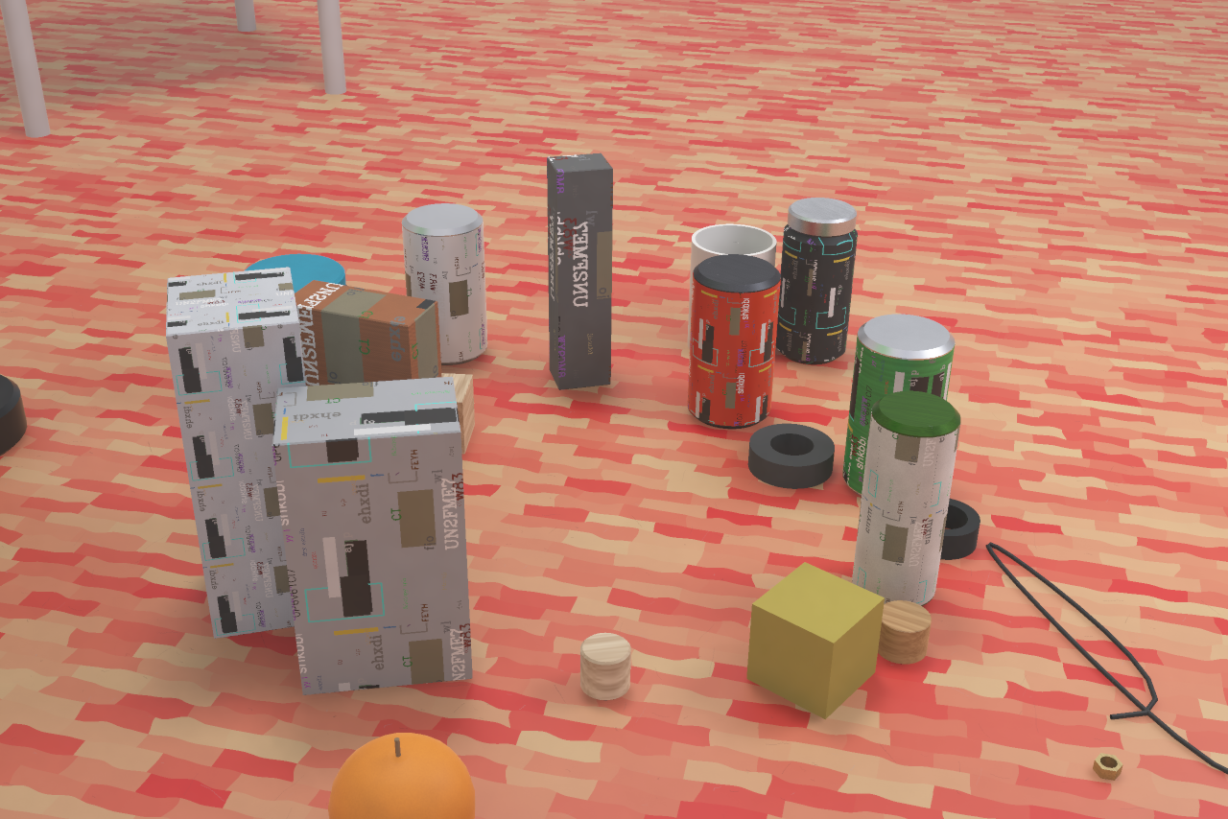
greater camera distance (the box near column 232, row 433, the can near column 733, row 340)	can
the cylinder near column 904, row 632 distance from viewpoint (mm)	829
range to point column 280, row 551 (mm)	837
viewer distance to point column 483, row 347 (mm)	1186
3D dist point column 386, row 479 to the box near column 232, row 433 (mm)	106
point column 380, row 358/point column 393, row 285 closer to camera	point column 380, row 358
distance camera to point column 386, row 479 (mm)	749
